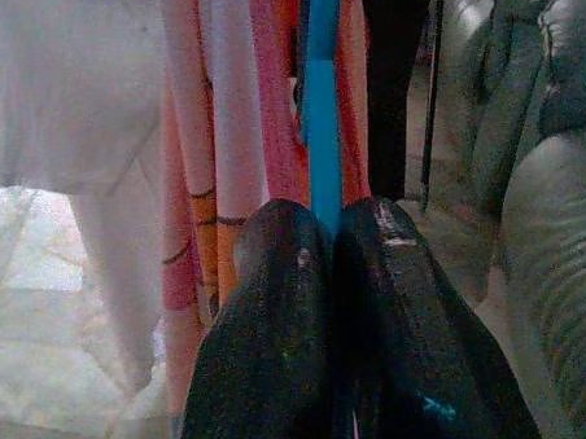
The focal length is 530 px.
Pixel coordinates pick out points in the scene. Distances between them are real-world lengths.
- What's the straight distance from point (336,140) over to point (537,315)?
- ~0.579 metres
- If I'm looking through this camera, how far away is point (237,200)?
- ~0.142 metres
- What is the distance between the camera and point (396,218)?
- ~0.085 metres
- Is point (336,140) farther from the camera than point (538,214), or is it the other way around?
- point (538,214)
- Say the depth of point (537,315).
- ~0.602 metres
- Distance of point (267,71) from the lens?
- ~0.121 metres
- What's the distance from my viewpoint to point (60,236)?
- ~1.162 metres
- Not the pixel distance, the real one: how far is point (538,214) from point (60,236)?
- ~0.971 metres
